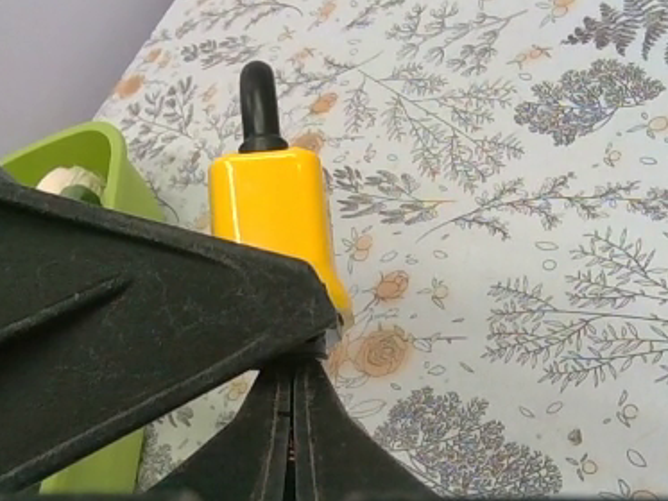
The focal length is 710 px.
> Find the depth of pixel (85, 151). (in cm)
~48.7 centimetres
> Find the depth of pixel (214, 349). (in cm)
~11.9 centimetres
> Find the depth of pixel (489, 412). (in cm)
~31.8 centimetres
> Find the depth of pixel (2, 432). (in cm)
~11.2 centimetres
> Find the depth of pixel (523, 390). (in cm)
~31.5 centimetres
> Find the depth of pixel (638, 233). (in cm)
~33.1 centimetres
